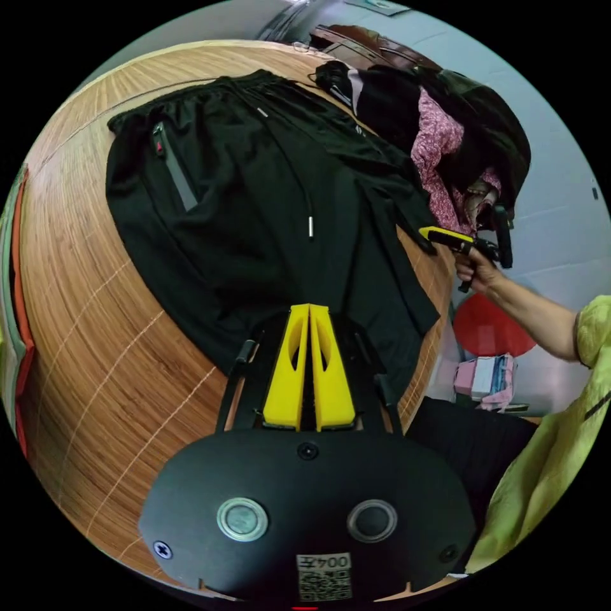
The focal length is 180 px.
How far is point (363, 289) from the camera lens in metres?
0.24

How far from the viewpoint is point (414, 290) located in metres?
0.30

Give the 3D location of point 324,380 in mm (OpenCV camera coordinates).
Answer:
(8, 30, 76)

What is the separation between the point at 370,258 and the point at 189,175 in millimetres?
263

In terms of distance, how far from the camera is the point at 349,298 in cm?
23.2

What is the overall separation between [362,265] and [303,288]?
0.10m

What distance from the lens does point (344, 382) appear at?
2.92 inches

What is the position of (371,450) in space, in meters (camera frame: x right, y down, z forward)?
(0.020, 0.044, 0.045)

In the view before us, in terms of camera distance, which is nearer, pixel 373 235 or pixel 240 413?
pixel 240 413

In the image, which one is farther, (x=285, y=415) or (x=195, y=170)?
(x=195, y=170)

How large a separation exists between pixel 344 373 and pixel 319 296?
0.14 meters

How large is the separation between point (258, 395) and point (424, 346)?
37.8 centimetres

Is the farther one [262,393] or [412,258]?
[412,258]

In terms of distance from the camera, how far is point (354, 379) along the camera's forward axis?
0.08m

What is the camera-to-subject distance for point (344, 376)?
77 mm

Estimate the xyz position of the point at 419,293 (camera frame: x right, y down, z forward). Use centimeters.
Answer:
(22.1, -3.8, 31.2)

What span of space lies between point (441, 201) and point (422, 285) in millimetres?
432

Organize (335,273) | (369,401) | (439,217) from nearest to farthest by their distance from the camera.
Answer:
1. (369,401)
2. (335,273)
3. (439,217)

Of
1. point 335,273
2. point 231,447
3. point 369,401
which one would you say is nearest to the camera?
point 231,447

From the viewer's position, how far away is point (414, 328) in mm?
299

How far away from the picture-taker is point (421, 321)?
0.30 meters

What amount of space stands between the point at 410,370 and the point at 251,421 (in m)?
0.31

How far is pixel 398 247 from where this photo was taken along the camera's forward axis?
0.957 ft
